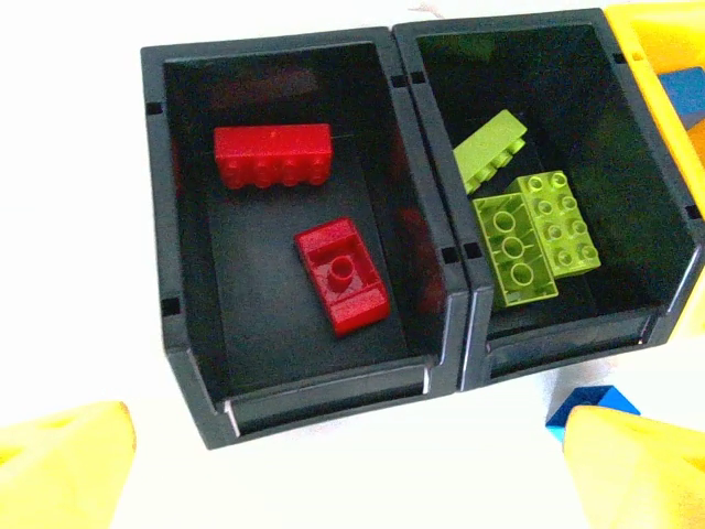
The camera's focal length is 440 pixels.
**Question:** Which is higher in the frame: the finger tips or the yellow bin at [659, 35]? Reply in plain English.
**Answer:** In the frame, the yellow bin at [659, 35] appears higher than the finger tips.

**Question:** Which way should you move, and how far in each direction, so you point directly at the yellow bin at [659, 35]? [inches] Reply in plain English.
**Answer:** Needs 7.1 inches right and 3.3 inches up to point at the yellow bin at [659, 35].

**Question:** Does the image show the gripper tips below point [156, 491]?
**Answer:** No.

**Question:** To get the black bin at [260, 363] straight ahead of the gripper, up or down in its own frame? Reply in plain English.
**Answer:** In the gripper's frame, the vertical direction toward the black bin at [260, 363] is down.

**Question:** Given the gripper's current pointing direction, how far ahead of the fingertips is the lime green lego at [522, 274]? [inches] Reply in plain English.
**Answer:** About 6.0 inches along the axis.

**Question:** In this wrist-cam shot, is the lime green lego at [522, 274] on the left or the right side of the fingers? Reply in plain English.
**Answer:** Right, as far as I can tell.

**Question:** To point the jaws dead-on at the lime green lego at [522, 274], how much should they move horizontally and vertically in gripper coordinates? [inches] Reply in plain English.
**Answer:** Aligning the claw with the lime green lego at [522, 274] in gripper coordinates takes 3.9 inches right and 1.6 inches down.

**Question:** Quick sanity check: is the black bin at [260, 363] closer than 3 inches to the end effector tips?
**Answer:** no

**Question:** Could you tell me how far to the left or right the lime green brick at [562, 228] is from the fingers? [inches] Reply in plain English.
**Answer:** 5.0 inches right to line up with the lime green brick at [562, 228].

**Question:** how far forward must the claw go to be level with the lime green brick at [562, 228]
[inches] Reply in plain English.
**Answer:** That'd be 6.7 inches.

